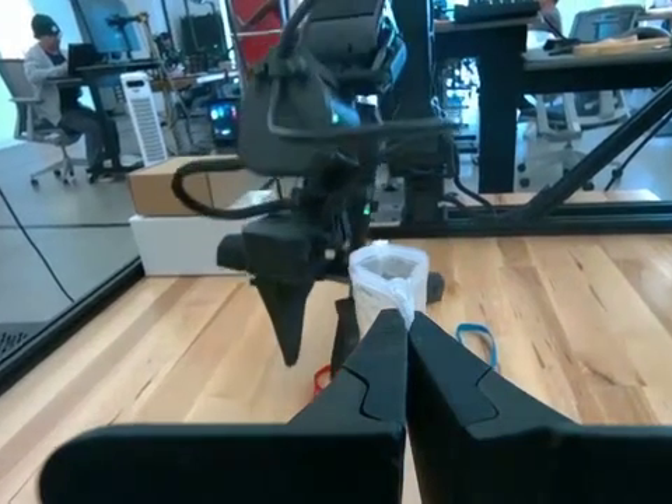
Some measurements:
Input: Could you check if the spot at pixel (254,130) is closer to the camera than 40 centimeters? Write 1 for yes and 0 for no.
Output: 1
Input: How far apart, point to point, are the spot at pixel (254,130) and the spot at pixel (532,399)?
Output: 23.9 centimeters
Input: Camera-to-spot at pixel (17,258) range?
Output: 294.2 centimeters
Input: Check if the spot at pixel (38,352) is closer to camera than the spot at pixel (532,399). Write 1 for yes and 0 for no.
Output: 0
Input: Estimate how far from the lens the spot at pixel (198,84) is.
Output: 424.7 centimeters
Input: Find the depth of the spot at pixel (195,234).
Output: 56.3 centimeters
